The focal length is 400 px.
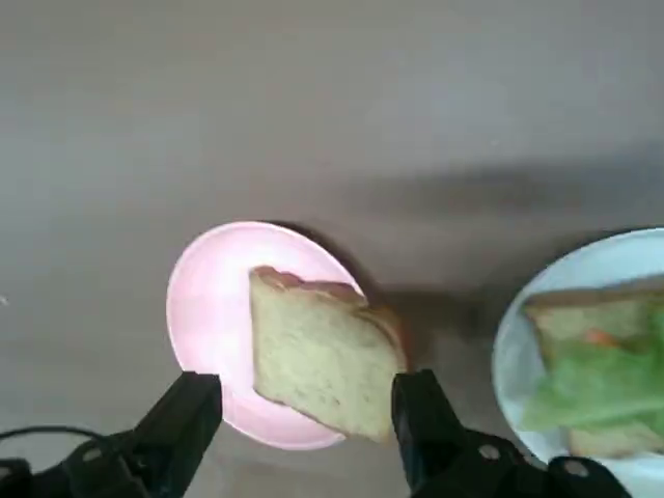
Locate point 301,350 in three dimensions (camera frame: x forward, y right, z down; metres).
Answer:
(0.307, -0.026, 0.074)

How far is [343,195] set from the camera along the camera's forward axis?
0.991ft

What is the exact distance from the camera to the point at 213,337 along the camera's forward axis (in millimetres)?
373

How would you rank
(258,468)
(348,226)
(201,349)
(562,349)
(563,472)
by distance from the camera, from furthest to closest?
(258,468) → (201,349) → (348,226) → (562,349) → (563,472)

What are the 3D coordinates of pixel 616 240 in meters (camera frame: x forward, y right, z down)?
(0.231, 0.164, -0.008)

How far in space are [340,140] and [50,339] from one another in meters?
0.439

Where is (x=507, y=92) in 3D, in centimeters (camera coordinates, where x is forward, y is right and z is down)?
(24.6, 10.7, -9.9)

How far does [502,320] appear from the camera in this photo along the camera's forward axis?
282 mm

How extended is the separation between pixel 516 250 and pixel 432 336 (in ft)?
0.291

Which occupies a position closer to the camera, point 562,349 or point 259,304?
point 562,349

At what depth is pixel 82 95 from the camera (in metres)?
0.369

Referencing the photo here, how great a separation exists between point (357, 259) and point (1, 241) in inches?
17.26

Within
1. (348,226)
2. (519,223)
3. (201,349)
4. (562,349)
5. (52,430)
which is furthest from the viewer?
(52,430)

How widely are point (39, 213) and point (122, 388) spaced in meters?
0.214

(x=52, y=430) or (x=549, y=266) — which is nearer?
(x=549, y=266)

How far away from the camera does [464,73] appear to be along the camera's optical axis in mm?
253

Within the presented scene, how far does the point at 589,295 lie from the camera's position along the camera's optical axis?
24.4cm

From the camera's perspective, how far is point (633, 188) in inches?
9.25

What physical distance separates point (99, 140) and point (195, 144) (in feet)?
0.368

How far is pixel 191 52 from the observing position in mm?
318

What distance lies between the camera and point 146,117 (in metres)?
0.349

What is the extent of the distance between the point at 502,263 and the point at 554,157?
0.074 meters

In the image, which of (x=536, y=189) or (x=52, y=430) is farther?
(x=52, y=430)
